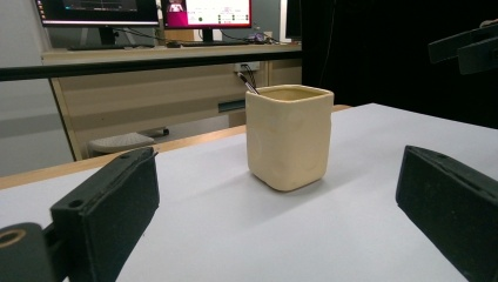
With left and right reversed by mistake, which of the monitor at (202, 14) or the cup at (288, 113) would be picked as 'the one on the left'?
the cup
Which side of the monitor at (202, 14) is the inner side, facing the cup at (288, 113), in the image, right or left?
right
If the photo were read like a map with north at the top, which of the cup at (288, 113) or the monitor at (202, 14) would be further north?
the monitor
